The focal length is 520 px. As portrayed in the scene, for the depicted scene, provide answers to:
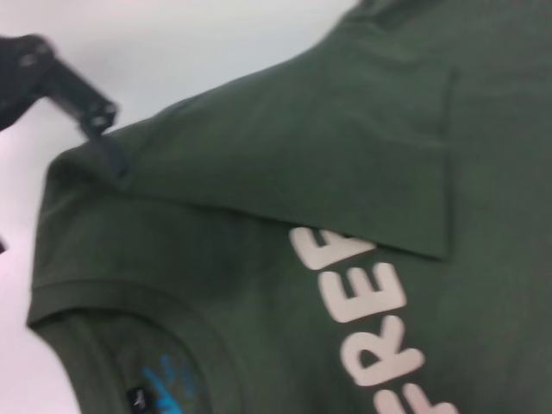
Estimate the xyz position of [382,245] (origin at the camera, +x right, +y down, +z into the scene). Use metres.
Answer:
(0.070, 0.026, 0.361)

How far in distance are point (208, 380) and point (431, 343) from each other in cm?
14.1

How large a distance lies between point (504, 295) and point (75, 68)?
365 millimetres

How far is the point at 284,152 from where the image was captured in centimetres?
39.1

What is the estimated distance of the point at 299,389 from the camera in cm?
31.6

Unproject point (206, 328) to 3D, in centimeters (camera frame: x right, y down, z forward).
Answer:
(-4.7, 7.6, 33.4)

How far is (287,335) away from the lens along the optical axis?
331mm

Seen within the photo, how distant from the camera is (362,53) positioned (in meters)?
0.43

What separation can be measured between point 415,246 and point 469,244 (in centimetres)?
3.8

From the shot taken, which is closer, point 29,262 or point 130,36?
point 29,262

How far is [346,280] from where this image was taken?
34.6 cm

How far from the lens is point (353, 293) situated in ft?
1.12

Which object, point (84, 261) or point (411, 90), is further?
point (411, 90)

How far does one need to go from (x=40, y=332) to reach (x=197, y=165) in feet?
0.49

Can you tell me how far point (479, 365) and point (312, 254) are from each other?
0.407 ft

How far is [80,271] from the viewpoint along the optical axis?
34.8 centimetres

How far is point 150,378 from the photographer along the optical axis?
1.051ft

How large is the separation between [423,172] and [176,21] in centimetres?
24.4

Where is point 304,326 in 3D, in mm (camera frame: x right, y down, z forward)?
(15, 75, 333)

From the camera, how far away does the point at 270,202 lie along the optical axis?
373 millimetres
